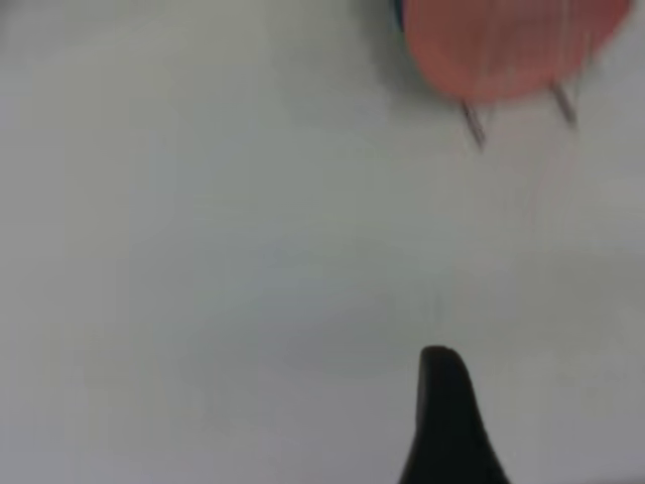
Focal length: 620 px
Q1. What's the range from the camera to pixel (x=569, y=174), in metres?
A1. 0.523 m.

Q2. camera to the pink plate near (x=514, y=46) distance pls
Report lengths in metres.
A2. 0.543 m.

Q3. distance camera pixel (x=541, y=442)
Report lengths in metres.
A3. 0.419 m.

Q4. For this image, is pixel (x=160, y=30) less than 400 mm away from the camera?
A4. No.

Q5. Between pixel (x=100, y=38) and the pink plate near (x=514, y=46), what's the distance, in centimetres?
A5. 41.8 cm.

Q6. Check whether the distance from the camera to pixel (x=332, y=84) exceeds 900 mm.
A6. No.

